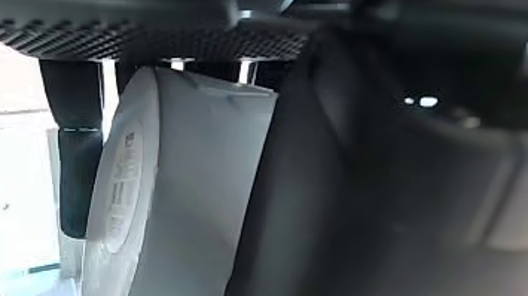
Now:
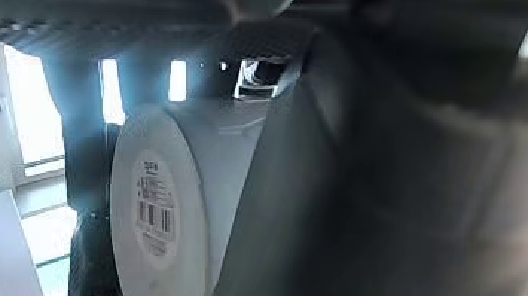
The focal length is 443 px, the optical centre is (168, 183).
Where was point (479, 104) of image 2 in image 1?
on the gripper
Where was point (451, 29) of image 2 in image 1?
on the gripper
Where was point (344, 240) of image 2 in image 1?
on the gripper
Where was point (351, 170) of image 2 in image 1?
on the gripper
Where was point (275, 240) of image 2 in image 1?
on the gripper
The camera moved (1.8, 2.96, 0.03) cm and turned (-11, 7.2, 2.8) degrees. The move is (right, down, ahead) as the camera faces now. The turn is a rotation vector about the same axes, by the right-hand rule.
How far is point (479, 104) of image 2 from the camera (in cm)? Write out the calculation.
In image 1: it moves with the camera, so can't triangulate
Estimated depth ≈ 4.3 cm
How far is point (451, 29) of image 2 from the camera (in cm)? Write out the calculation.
In image 1: it moves with the camera, so can't triangulate
Estimated depth ≈ 4.6 cm
